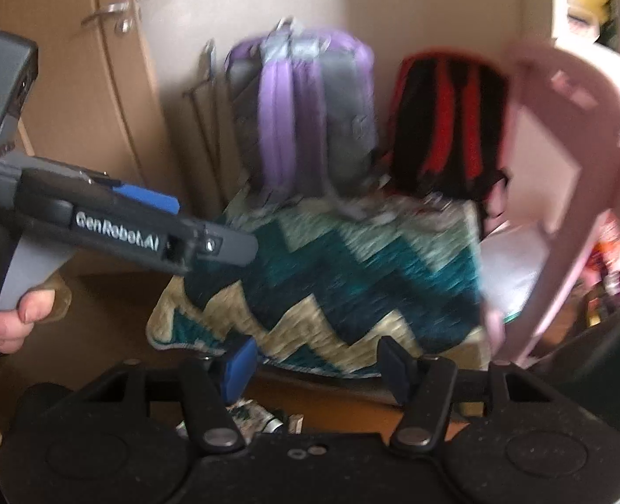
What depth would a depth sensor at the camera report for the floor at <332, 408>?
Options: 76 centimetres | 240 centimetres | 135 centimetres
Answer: 76 centimetres
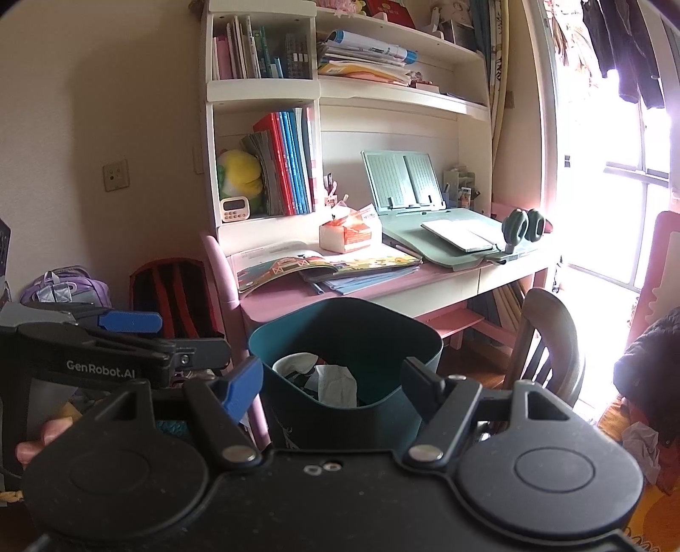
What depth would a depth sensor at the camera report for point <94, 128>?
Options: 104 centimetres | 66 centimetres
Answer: 66 centimetres
